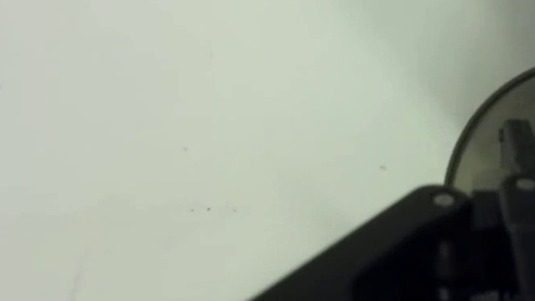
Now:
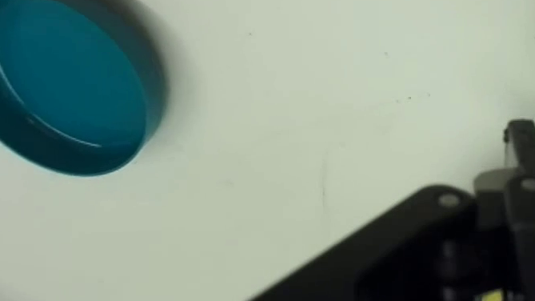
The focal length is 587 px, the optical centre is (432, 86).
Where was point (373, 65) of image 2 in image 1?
[164, 160]
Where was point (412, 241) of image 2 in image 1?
on the gripper
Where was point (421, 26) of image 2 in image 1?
[235, 125]
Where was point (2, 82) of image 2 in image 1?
out of view
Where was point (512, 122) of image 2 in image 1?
on the gripper
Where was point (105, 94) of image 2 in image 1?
out of view
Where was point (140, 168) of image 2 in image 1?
out of view
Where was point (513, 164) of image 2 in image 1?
on the gripper
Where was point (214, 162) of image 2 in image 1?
out of view
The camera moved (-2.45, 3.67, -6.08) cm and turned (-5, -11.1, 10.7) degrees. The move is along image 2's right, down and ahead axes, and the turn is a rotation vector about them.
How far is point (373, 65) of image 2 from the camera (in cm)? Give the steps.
In image 1: (164, 160)
Lens distortion: small
Without the rotation = (164, 160) rotated by (5, 11.1, -10.7) degrees = (305, 140)
Shift in y = 140 - 65 = 75 px
Pixels from centre = 140 - 86 = 54 px
Depth = (focal length × move down - pixels from centre × move ahead) / shift = (587 × 3.67 - 54 × (-6.08)) / 75 = (2154.29 - (-328.32)) / 75 = 2482.61 / 75 = 33.1 cm
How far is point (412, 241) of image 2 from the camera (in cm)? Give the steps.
In image 1: it moves with the camera, so can't triangulate
Estimated depth ≈ 10.7 cm
